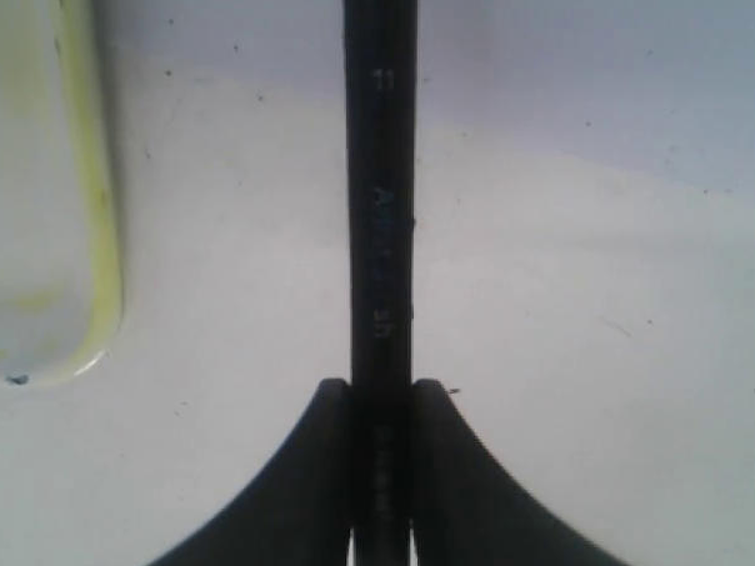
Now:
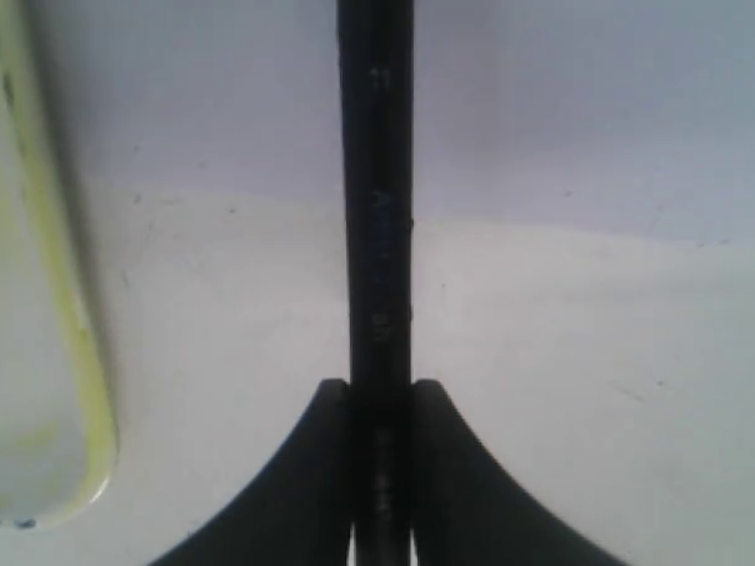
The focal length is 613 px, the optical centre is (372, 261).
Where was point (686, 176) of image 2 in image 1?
[702, 121]
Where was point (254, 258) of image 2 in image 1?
[276, 147]
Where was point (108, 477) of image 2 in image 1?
[105, 345]
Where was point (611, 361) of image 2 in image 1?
[600, 295]
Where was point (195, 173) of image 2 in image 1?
[230, 51]
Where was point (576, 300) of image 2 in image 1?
[578, 231]
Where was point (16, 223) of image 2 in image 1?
[47, 76]
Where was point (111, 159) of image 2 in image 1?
[149, 25]
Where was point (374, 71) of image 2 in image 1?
moved
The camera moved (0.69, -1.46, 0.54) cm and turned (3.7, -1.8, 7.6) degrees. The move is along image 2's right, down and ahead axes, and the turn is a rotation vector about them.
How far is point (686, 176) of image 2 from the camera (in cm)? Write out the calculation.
Match in image 1: (702, 121)
Lens distortion: small
With the camera's turn undone = (702, 121) rotated by (-3.7, 1.8, -7.6) degrees = (703, 116)
Parallax in y = 116 - 176 = -60 px
Pixels from centre = 116 - 261 = -145 px
Depth = (focal length * move down - pixels from centre * move ahead) / parallax = (613 * (-1.46) - (-145) * 0.54) / (-60) = (-894.98 - (-78.3)) / (-60) = -816.68 / (-60) = 13.6 cm
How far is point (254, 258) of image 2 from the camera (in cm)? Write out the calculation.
Match in image 1: (276, 147)
Lens distortion: small
With the camera's turn undone = (276, 147) rotated by (-3.7, 1.8, -7.6) degrees = (285, 200)
Parallax in y = 200 - 258 = -58 px
Pixels from centre = 200 - 261 = -61 px
Depth = (focal length * move down - pixels from centre * move ahead) / parallax = (613 * (-1.46) - (-61) * 0.54) / (-58) = (-894.98 - (-32.94)) / (-58) = -862.04 / (-58) = 14.9 cm
